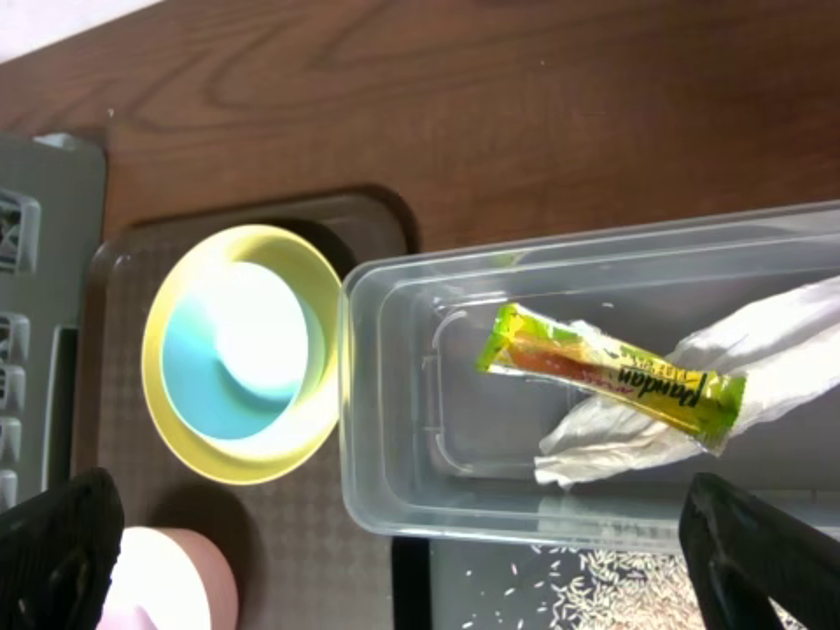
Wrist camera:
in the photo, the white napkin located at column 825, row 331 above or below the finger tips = above
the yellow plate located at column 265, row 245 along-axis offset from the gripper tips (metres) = 0.326
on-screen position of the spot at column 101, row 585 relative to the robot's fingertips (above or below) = below
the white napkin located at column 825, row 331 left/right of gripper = right
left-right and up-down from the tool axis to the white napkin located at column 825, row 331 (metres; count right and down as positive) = (0.209, 0.051)
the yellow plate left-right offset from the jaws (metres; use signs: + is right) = -0.096
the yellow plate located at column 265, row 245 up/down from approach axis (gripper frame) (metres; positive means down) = 0.057
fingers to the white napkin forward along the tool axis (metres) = 0.175
